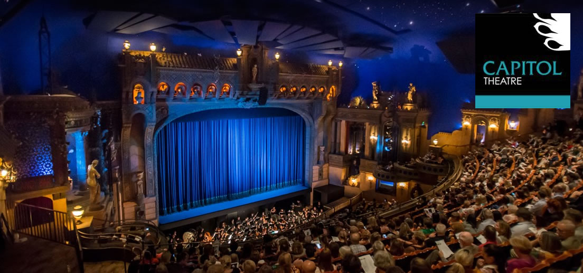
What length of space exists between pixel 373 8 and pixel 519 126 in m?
10.7

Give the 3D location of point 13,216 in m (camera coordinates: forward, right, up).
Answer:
(8.82, -6.95, -1.99)

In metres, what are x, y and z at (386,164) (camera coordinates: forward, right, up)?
(21.47, 5.80, -1.70)

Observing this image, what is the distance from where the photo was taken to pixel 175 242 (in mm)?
14219

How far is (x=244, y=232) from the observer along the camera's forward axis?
51.0 feet

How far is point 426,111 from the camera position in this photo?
21.5 metres

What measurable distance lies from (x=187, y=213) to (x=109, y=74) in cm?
776

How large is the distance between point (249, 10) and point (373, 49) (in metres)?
9.66

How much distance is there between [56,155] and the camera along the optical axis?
977 cm

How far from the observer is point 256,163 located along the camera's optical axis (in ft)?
70.3

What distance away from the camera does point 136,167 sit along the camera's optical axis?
15758 millimetres

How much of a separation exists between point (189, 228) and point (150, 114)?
6.06 m

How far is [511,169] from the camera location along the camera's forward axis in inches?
466

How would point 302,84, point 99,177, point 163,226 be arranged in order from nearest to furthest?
point 99,177 → point 163,226 → point 302,84

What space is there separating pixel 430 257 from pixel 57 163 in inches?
389

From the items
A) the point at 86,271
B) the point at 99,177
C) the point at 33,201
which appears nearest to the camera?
the point at 86,271

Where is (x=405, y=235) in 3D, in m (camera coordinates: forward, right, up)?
(6.23, 2.02, -1.74)

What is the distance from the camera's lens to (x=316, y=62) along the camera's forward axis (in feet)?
74.1

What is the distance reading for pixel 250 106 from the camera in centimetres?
1916

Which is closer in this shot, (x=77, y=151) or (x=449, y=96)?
(x=77, y=151)

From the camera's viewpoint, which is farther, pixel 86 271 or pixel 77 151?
pixel 77 151

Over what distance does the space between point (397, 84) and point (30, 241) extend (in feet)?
68.0
